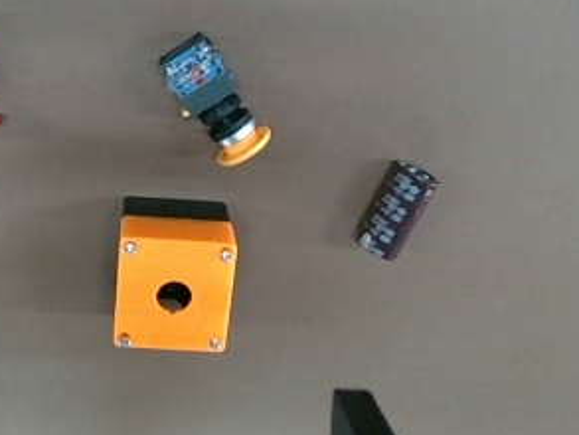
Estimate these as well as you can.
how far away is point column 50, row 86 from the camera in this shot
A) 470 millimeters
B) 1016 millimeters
A
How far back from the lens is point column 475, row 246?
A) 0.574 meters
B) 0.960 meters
A
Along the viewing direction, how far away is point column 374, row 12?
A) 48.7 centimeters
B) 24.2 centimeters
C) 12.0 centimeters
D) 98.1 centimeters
A
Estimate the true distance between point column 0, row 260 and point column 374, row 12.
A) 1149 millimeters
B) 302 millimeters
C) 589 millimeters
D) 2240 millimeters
B
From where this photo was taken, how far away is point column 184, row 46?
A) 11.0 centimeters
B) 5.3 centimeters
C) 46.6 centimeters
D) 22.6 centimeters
C
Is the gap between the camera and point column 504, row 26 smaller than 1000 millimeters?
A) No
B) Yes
B
